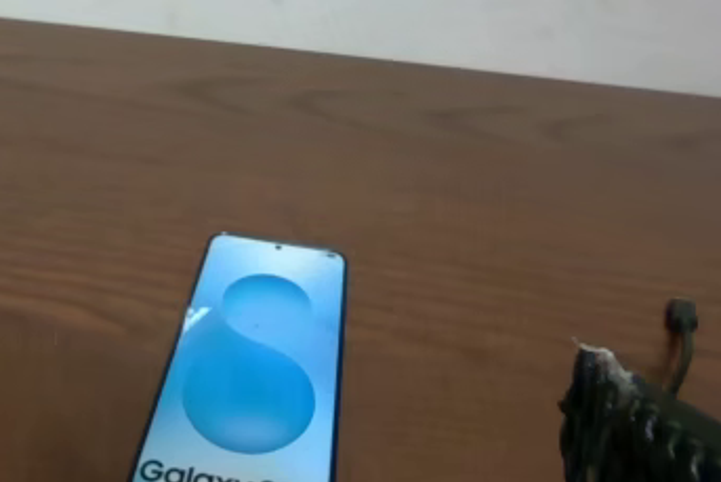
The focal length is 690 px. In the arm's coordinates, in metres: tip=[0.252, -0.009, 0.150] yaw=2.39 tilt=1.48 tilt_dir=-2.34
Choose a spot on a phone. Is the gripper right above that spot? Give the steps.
Phone: pixel (238, 451)
Spot straight below the gripper: below the picture
Offset right in the picture ≈ 0.008 m
Offset up in the picture ≈ 0.099 m
Picture right, in the arm's axes = (cos(yaw), sin(yaw)) = (cos(2.39), sin(2.39)) = (-0.731, 0.683)
Picture up, in the arm's axes = (-sin(yaw), cos(yaw)) = (-0.683, -0.731)
Move = offset right × picture right + offset up × picture up = 0.008 × (-0.731, 0.683) + 0.099 × (-0.683, -0.731) = (-0.073, -0.067) m
Goal = tip + move = (0.252, -0.009) + (-0.073, -0.067) = (0.179, -0.076) m
Distance to move = √((-0.073)² + (-0.067)²) = 0.099 m
Lined up (within 0.02 m)? 0.099 ≥ 0.02, so no
